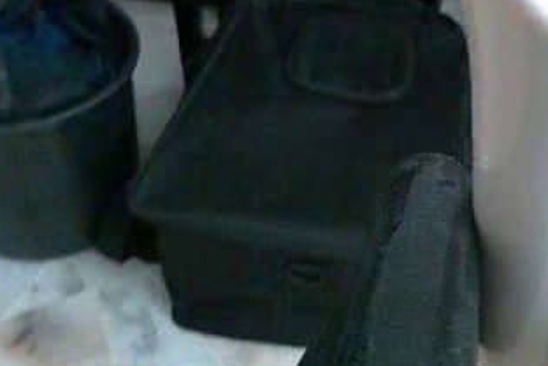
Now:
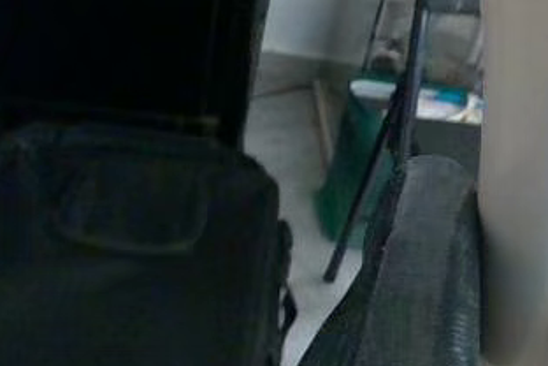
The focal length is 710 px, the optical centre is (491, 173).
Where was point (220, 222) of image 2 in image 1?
[425, 75]
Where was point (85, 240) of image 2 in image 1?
[311, 86]
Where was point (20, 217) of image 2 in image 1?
[259, 64]
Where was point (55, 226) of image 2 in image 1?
[287, 73]
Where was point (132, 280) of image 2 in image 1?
[352, 122]
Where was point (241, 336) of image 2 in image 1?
hidden
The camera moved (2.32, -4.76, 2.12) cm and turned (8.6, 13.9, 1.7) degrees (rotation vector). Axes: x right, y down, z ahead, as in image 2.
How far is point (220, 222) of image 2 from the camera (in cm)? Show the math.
Match in image 1: (425, 75)
Lens distortion: small
Without the rotation = (425, 75) rotated by (-8.6, -13.9, -1.7) degrees = (243, 185)
Disparity in y = 185 - 222 = -37 px
Pixels from centre = 185 - 173 = 12 px
Depth = (focal length * move down - pixels from centre * move ahead) / disparity = (710 * (-4.76) - 12 * 2.12) / (-37) = (-3379.6 - 25.44) / (-37) = -3405.04 / (-37) = 92.0 cm
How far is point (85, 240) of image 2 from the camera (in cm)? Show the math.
Match in image 1: (311, 86)
Lens distortion: small
Without the rotation = (311, 86) rotated by (-8.6, -13.9, -1.7) degrees = (112, 199)
Disparity in y = 199 - 240 = -41 px
Pixels from centre = 199 - 173 = 26 px
Depth = (focal length * move down - pixels from centre * move ahead) / disparity = (710 * (-4.76) - 26 * 2.12) / (-41) = (-3379.6 - 55.12) / (-41) = -3434.72 / (-41) = 83.8 cm
